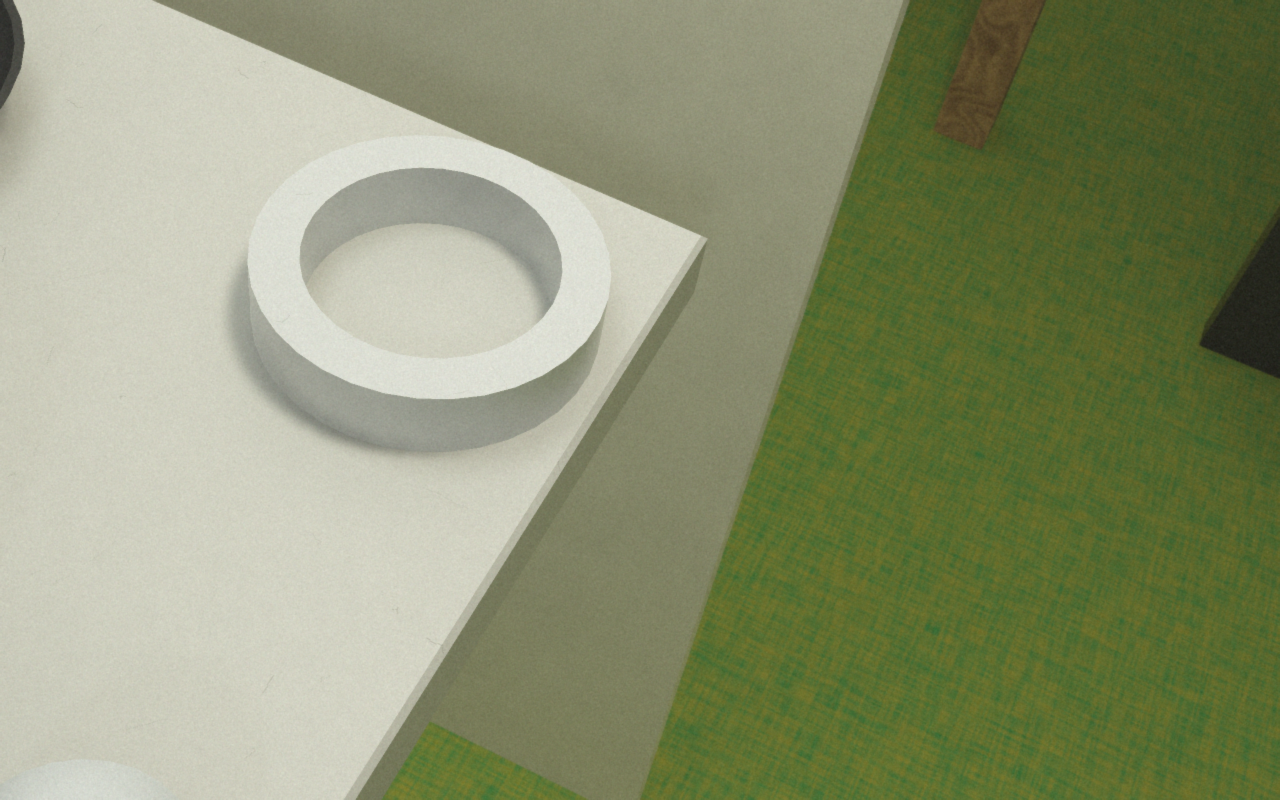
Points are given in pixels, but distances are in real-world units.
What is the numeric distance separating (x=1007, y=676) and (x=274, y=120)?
3.474ft

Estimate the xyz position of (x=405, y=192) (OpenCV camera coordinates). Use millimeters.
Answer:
(-72, -64, 503)

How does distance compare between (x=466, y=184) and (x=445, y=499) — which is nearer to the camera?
(x=445, y=499)

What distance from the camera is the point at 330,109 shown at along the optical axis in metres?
0.542

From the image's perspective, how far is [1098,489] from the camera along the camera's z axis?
1.586 m

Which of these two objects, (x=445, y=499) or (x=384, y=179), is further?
(x=384, y=179)

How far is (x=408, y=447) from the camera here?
1.503 ft

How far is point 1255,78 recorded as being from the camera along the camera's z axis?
80.53 inches

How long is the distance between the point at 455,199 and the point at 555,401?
0.080 m

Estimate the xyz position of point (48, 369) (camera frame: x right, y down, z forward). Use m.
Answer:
(-0.167, -0.009, 0.458)

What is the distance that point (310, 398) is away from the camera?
17.95 inches

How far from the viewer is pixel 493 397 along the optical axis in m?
0.447

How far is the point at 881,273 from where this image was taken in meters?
1.729

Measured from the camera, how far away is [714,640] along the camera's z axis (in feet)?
4.640

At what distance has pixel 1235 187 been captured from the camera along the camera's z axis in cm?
190.5

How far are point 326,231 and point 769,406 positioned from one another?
443 mm

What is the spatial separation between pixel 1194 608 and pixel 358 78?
1.005 meters

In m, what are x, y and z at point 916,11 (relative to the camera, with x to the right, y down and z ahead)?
(0.345, -0.484, 2.029)

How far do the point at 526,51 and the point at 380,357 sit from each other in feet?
1.224

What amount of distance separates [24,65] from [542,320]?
0.206 m
